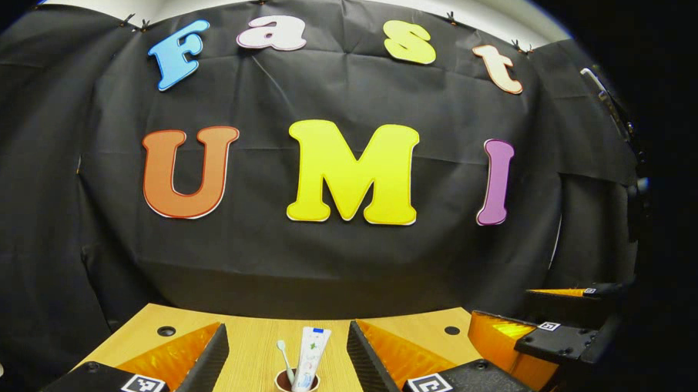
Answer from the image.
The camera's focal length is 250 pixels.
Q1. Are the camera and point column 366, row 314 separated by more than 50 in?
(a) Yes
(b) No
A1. b

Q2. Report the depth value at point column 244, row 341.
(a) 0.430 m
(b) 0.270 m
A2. a

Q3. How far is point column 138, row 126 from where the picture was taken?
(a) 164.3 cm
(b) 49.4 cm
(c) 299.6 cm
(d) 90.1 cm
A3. b

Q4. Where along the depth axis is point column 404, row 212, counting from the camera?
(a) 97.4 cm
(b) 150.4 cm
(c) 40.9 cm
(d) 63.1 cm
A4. d

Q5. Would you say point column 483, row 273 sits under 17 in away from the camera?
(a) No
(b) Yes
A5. a

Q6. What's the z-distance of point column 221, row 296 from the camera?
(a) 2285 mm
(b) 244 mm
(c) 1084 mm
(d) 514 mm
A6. d

